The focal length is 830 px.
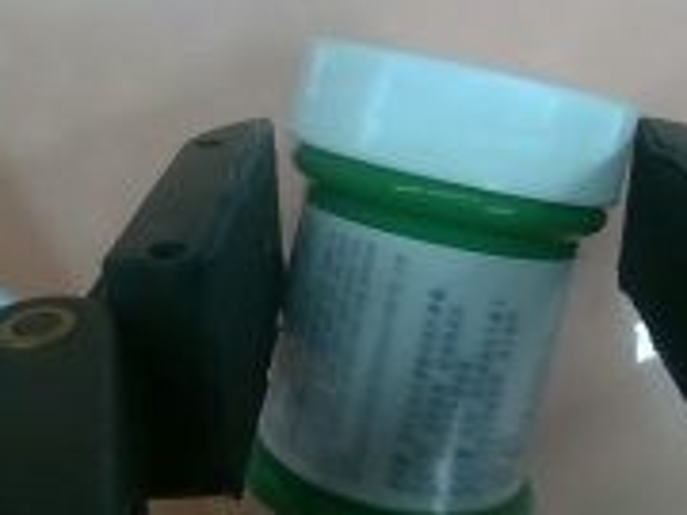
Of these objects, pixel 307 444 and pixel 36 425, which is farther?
pixel 307 444

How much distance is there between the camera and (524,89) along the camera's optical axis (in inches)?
3.28

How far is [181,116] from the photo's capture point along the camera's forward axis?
12.7 cm

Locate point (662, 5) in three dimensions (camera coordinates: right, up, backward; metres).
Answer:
(0.046, 0.036, -0.115)

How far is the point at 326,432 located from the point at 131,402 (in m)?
0.030

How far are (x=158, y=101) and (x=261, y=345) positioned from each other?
0.052 meters

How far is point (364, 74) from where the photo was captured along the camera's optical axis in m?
0.086

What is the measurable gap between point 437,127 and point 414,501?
0.042 m

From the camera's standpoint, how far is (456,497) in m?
0.094

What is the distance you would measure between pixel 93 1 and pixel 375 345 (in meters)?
0.072

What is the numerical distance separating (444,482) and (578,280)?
46 mm

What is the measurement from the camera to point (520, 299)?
0.089 metres

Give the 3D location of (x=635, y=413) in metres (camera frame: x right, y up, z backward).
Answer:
(0.046, -0.025, -0.127)

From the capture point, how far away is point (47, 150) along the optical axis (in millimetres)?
130

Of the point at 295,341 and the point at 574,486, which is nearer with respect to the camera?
the point at 295,341

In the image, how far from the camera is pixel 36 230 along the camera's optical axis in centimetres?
12.8

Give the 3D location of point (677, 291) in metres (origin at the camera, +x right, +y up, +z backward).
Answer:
(0.037, -0.004, -0.089)

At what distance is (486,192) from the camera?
0.279 feet

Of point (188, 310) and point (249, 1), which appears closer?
point (188, 310)

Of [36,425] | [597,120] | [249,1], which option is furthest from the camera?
[249,1]

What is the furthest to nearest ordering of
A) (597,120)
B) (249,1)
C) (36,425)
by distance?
(249,1) > (597,120) > (36,425)

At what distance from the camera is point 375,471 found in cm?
9.5

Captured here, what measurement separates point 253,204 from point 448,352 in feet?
0.087
